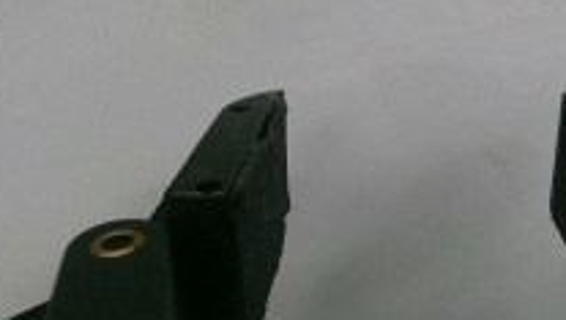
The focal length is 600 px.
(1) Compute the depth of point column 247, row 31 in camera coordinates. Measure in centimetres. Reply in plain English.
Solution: Along the camera's viewing axis, point column 247, row 31 is 15.8 centimetres out.
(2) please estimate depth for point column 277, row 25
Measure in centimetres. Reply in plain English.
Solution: Measured from the camera, point column 277, row 25 is 15.7 centimetres away.
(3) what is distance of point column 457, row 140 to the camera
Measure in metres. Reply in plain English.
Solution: In this image, the depth of point column 457, row 140 is roughly 0.135 metres.
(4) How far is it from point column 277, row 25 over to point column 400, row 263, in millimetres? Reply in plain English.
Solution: Point column 277, row 25 and point column 400, row 263 sit about 71 millimetres from each other.
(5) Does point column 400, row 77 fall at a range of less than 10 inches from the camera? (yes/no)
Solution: yes
